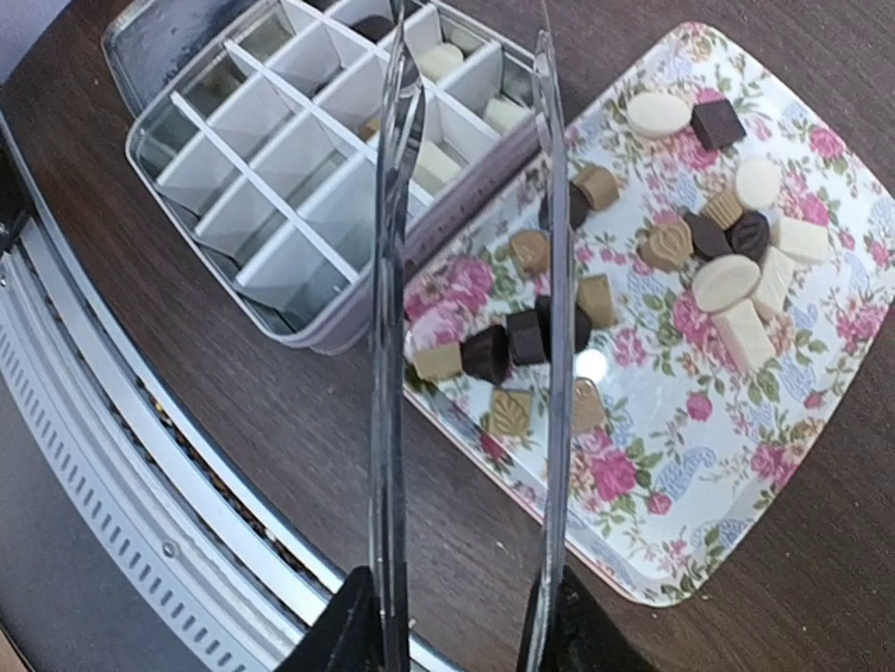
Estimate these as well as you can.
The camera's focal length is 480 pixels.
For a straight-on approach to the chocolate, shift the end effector 13.5 centimeters right and 2.6 centimeters up.
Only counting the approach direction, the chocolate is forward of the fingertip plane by 14.2 centimeters.
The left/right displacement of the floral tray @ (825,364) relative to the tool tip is 21.4 centimeters right.
